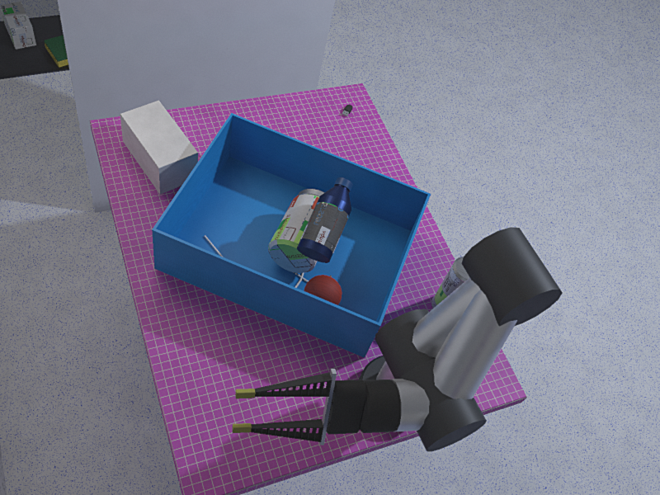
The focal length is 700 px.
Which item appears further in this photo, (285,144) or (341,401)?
(285,144)

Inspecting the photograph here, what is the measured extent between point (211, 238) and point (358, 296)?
289mm

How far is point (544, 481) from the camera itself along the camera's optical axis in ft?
5.880

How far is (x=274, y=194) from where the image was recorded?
136.9 cm

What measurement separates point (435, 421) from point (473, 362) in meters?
0.095

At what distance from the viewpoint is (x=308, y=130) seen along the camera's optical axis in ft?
4.864

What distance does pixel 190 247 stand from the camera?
1138mm

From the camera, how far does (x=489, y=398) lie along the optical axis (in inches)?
47.52

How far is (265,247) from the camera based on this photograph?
4.254ft

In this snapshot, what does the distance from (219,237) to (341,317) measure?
0.990 feet

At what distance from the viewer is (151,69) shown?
1.649 metres

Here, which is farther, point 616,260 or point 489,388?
point 616,260

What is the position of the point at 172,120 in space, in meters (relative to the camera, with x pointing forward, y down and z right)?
(1.331, -0.242, -0.299)

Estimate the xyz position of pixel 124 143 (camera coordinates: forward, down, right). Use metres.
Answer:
(1.379, -0.205, -0.404)

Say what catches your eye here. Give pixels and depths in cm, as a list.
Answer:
- box (158, 146): 129.0 cm
- bottle (327, 223): 116.3 cm

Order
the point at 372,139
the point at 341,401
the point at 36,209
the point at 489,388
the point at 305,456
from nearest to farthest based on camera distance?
the point at 341,401
the point at 305,456
the point at 489,388
the point at 372,139
the point at 36,209

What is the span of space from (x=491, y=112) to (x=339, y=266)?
1.448 m

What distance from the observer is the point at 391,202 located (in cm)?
133.4
